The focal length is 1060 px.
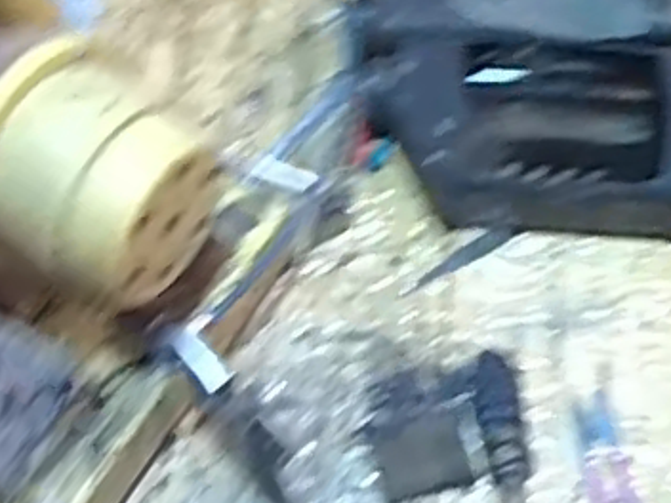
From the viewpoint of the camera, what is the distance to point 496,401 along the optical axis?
1.987ft

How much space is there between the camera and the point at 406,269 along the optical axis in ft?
2.17

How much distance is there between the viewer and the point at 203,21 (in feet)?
2.49

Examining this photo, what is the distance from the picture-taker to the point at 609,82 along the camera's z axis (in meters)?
0.68

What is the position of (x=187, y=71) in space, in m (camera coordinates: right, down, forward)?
(-0.103, -0.126, 0.738)

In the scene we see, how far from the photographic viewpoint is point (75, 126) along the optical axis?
18.80 inches

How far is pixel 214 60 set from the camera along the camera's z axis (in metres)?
0.74

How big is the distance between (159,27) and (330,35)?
0.408 feet

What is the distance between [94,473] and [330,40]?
34.3 centimetres

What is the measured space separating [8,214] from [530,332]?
31.3 centimetres

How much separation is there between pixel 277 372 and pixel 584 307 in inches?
7.37

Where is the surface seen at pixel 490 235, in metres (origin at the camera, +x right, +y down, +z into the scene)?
(0.097, -0.010, 0.667)

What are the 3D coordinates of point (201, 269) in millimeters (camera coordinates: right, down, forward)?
(-76, 10, 601)

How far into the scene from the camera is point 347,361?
0.64 metres

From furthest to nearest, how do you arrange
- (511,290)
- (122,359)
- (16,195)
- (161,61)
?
(161,61) → (511,290) → (122,359) → (16,195)

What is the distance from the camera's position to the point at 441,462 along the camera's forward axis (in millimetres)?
602

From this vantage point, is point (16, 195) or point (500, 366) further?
point (500, 366)

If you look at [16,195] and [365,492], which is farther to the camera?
[365,492]

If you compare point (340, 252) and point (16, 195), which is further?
point (340, 252)

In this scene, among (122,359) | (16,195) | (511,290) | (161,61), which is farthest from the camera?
(161,61)

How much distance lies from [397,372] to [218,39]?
11.05 inches

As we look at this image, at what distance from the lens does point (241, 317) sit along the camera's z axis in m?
0.64

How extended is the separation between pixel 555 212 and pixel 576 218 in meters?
0.01
